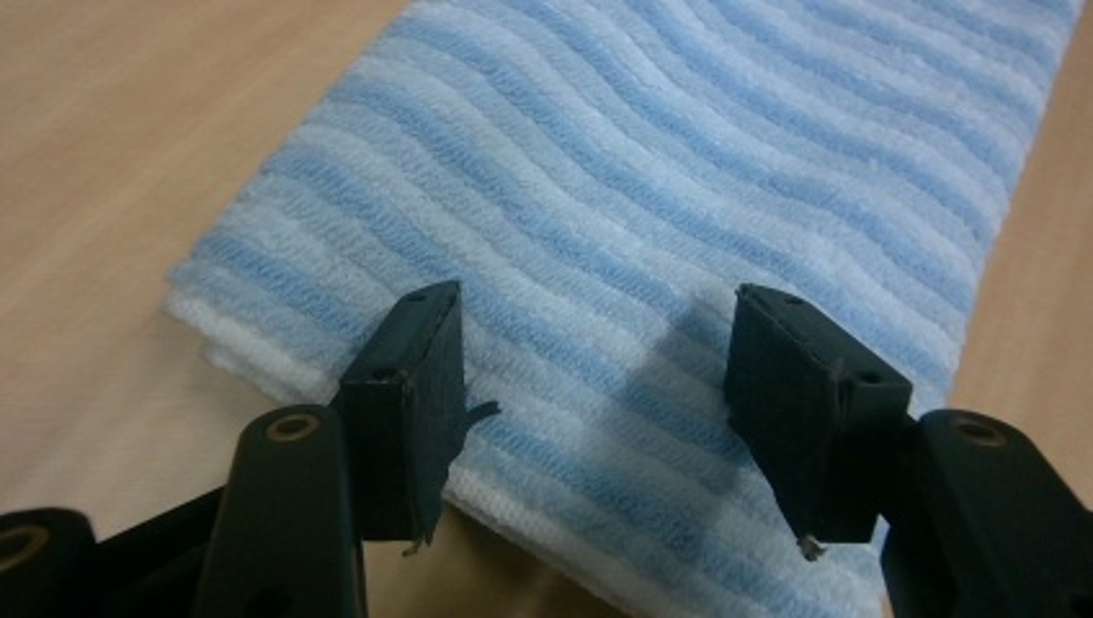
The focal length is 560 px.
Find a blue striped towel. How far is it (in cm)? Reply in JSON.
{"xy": [609, 158], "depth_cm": 12.0}
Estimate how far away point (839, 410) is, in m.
0.070
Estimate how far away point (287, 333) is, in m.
0.092
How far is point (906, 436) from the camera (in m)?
0.070
